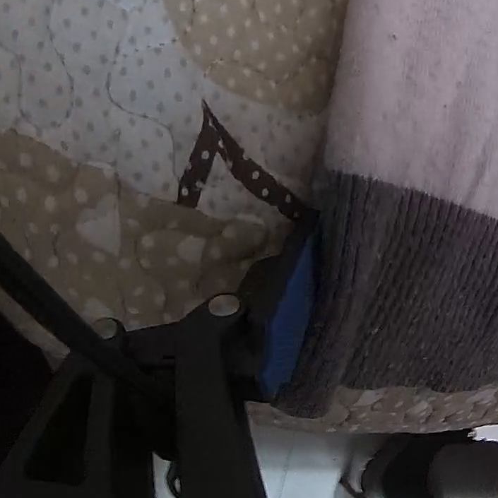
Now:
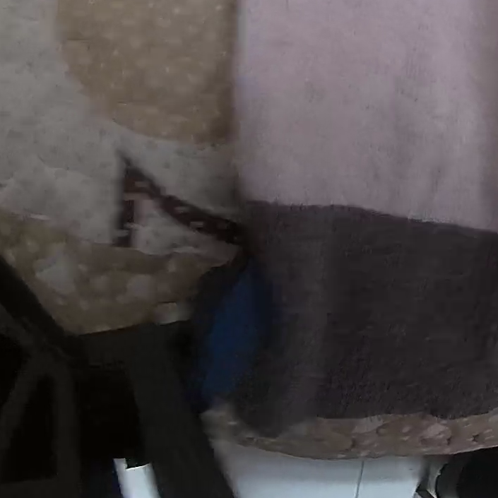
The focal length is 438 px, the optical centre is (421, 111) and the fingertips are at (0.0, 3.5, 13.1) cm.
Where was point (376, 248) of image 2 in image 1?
[427, 228]
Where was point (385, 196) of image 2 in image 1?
[440, 183]
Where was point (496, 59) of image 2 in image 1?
out of view
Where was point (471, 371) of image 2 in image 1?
[474, 348]
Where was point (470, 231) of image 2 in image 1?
[496, 222]
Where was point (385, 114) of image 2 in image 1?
[448, 112]
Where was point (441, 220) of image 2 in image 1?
[477, 209]
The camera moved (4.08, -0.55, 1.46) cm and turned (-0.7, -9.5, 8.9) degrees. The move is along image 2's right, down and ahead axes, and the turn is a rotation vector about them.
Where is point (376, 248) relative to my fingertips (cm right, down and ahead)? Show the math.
Same point in image 1: (427, 228)
Lens distortion: small
With the camera's turn undone = (427, 228) rotated by (0.7, 9.5, -8.9) degrees = (518, 216)
Shift in x = 518 - 376 = 142 px
Pixels from centre = 518 - 421 = 97 px
Depth = (focal length * move right - pixels from centre * move ahead) / shift = (438 * 4.08 - 97 * 1.46) / 142 = (1787.04 - 141.62) / 142 = 1645.42 / 142 = 11.6 cm
Right of the camera ≈ -1.2 cm
Down from the camera ≈ 3.8 cm
From the fingertips = (right, down, depth) - fingertips = (-1.2, 3.8, 11.6) - (0.0, 3.5, 13.1) = (-1.2, 0.3, -1.5) cm
Between the fingers? yes
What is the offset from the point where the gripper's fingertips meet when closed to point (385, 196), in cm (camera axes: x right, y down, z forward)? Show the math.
Same point in image 1: (440, 183)
Lens distortion: small
With the camera's turn undone = (440, 183) rotated by (0.7, 9.5, -8.9) degrees = (524, 170)
Shift in x = 524 - 385 = 139 px
Pixels from centre = 524 - 421 = 103 px
Depth = (focal length * move right - pixels from centre * move ahead) / shift = (438 * 4.08 - 103 * 1.46) / 139 = (1787.04 - 150.38) / 139 = 1636.66 / 139 = 11.8 cm
Right of the camera = (x - centre x) * depth / focal length = (385 - 421) * 11.8 / 438 = -1.0 cm
Down from the camera = (y - centre y) * depth / focal length = (196 - 111) * 11.8 / 438 = 2.3 cm
From the fingertips = (right, down, depth) - fingertips = (-1.0, 2.3, 11.8) - (0.0, 3.5, 13.1) = (-1.0, -1.2, -1.3) cm
Between the fingers? maybe
